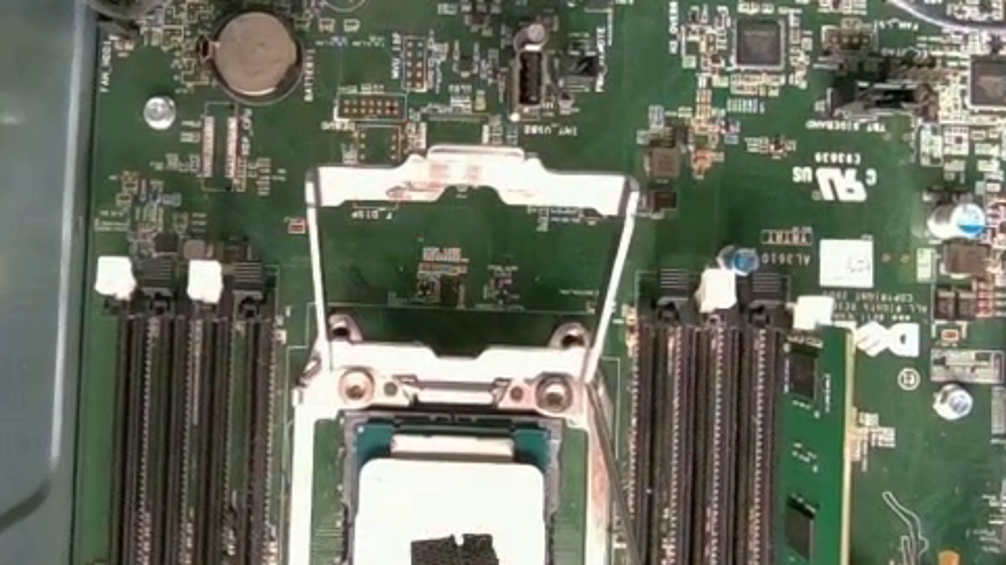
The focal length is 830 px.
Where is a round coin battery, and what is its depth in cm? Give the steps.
Pixel: (255, 51)
Edge pixels: (228, 15), (283, 94)
Span in the image = sqrt((283 - 228)**2 + (94 - 15)**2) = 96 px
Physical span ~ 2.3 cm
Distance from the camera = focal length * physical span / span in the image = 830 * 2.3 / 96 = 19.9 cm
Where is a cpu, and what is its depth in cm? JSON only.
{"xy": [422, 507], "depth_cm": 18.9}
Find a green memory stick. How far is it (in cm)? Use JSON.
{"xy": [806, 499], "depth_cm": 18.0}
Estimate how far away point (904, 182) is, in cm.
20.0
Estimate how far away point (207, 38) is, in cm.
19.5
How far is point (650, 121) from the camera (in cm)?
20.2
